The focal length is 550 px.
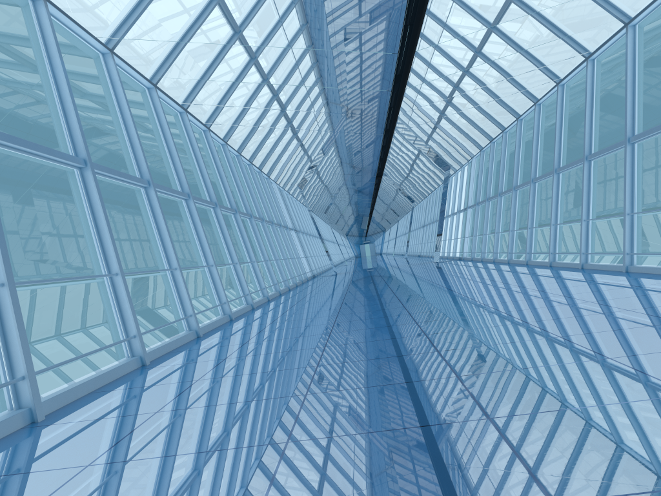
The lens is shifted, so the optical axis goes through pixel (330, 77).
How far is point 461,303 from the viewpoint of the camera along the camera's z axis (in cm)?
771

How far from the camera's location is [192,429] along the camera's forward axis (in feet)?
10.4

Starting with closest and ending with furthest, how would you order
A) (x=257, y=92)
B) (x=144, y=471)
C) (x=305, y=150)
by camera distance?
(x=144, y=471) → (x=257, y=92) → (x=305, y=150)

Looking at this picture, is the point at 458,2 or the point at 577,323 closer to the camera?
the point at 577,323

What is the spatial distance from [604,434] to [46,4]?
23.8 feet

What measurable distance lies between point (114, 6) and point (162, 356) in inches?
170

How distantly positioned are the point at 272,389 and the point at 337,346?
5.37 feet

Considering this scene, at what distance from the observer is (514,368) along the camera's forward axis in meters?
3.65

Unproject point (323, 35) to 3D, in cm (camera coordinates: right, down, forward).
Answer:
(-9, -59, 759)

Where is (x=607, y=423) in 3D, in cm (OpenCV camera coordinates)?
(124, 155, 245)

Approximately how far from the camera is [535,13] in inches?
323

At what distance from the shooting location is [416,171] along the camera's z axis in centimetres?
2372

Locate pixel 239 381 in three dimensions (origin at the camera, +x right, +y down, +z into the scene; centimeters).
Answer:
(-72, 240, 432)

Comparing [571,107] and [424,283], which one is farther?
[571,107]

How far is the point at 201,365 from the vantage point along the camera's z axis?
5.29 metres

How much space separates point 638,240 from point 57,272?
3280 cm

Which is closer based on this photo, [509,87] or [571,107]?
[509,87]

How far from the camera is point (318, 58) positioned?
854 centimetres

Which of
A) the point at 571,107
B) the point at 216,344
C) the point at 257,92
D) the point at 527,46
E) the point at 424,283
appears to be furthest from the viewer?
the point at 571,107

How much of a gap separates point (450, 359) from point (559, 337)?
3.35ft

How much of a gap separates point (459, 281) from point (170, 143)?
6.78 m

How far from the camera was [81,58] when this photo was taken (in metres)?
40.3

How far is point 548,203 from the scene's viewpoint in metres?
28.8
